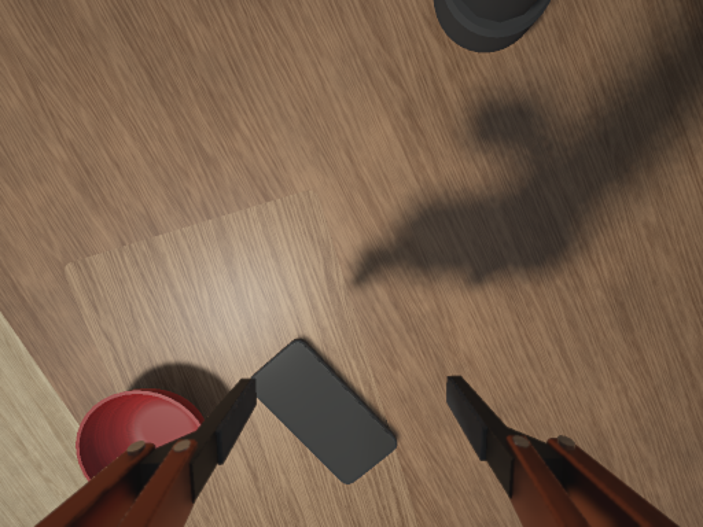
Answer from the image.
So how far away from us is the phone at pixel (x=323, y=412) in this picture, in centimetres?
24.6 centimeters
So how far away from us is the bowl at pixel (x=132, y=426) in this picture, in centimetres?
25.1 centimeters
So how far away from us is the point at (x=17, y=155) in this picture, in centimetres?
22.5 centimeters
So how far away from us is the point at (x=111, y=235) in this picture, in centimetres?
23.4 centimeters
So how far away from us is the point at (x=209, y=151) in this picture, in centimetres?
22.6 centimeters
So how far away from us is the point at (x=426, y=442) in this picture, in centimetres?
26.0 centimeters
